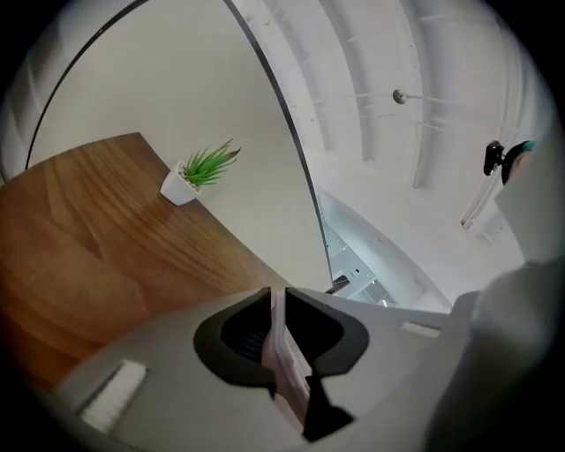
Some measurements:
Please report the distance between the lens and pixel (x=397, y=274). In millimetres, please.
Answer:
roughly 2983 millimetres
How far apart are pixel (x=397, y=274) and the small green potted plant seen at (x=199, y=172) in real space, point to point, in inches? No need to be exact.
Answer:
roughly 185 inches
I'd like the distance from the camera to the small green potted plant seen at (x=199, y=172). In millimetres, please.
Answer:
roughly 170 millimetres
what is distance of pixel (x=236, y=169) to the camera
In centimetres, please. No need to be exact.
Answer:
roughly 26 centimetres
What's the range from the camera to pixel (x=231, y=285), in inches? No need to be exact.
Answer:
roughly 8 inches
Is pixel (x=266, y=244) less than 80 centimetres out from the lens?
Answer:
yep
